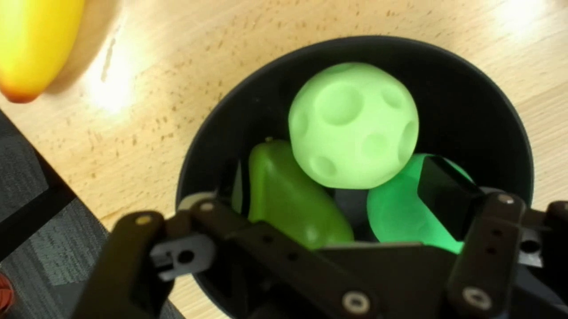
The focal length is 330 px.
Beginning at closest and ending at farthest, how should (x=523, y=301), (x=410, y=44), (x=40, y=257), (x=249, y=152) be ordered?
(x=523, y=301)
(x=410, y=44)
(x=249, y=152)
(x=40, y=257)

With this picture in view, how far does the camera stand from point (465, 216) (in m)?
0.125

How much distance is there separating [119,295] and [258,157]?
116 millimetres

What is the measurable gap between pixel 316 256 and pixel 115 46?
0.623ft

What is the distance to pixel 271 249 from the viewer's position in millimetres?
85

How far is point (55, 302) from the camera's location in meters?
1.319

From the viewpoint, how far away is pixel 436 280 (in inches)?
3.26

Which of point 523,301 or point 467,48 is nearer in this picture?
point 523,301

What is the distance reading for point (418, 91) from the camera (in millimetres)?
177

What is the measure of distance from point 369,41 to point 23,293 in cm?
169.9

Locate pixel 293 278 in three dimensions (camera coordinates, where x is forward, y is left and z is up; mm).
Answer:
(75, -2, -27)

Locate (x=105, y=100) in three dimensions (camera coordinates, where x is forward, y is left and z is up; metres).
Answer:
(0.213, 0.117, 0.040)

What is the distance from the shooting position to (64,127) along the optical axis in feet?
0.718

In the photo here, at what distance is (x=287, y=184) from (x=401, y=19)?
0.121 metres

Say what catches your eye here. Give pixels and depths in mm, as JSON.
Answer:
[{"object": "darker green ball", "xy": [395, 208], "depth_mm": 180}, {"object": "green pear", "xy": [288, 195], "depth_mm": 176}, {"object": "pale green dimpled ball", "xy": [355, 126], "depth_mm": 146}]

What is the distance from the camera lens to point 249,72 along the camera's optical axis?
20.7 centimetres

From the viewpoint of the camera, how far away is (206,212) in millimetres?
110

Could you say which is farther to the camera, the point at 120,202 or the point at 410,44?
the point at 120,202
